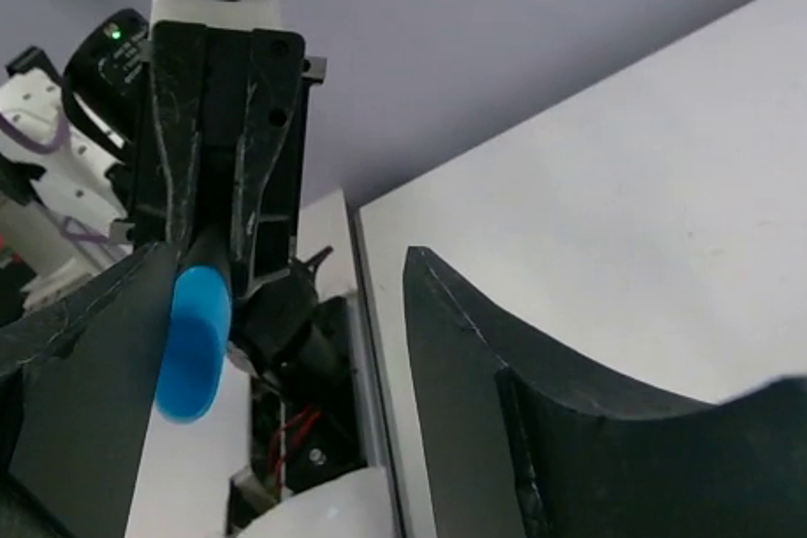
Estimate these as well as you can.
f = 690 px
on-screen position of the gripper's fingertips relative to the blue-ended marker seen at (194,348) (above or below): above
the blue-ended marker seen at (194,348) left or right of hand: left
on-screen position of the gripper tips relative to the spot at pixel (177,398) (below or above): above
